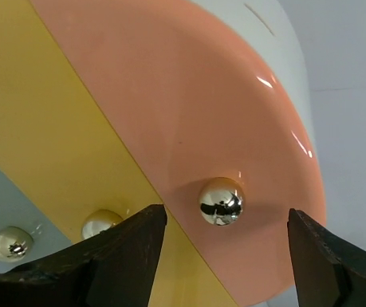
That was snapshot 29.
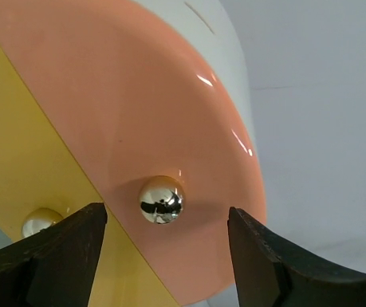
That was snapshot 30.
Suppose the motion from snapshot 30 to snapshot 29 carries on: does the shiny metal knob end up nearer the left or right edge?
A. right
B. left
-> A.
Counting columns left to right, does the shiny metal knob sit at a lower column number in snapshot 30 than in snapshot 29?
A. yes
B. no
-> A.
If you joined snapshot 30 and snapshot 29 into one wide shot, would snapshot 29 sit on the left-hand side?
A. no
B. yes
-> B.
